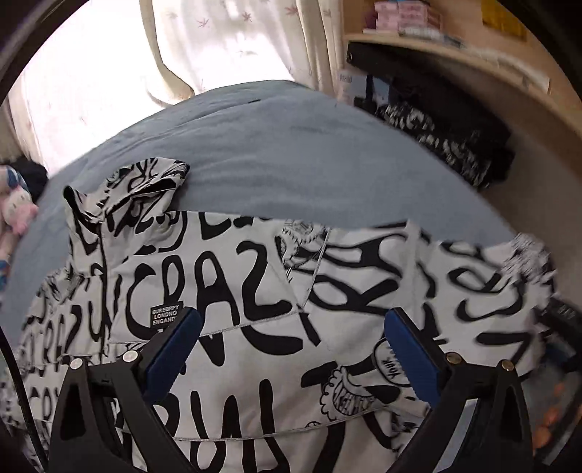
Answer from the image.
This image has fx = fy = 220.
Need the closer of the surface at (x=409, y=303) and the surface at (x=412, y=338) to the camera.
surface at (x=412, y=338)
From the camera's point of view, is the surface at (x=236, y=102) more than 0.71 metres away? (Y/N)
N
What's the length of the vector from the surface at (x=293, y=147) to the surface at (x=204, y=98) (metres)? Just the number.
0.520
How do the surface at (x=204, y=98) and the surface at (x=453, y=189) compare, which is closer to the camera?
surface at (x=453, y=189)
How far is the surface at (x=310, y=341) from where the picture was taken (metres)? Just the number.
0.155
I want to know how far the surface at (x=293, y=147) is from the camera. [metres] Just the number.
0.333
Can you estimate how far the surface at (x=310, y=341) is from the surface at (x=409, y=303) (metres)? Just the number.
0.086
